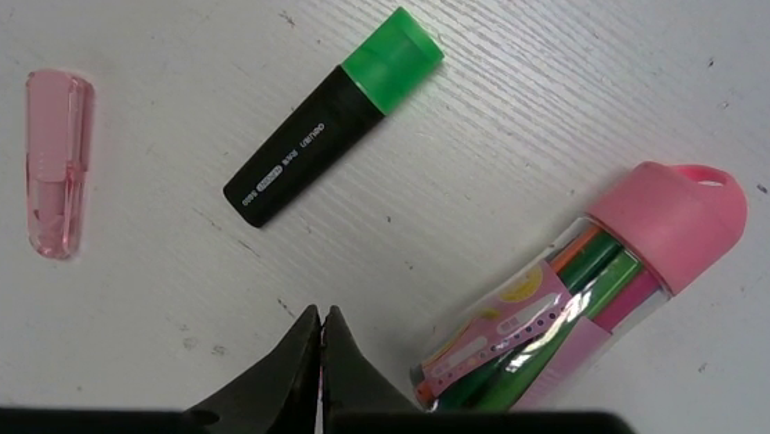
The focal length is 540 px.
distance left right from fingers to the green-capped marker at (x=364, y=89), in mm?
My estimate is 13 mm to the right.

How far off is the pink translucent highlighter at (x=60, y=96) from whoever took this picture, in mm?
It's 237 mm away.

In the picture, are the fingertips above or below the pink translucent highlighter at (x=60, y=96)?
The fingertips appear below the pink translucent highlighter at (x=60, y=96) in the picture.

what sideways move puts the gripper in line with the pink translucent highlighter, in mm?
Roughly 120 mm to the left.

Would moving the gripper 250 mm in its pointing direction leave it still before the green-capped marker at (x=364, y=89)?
No.

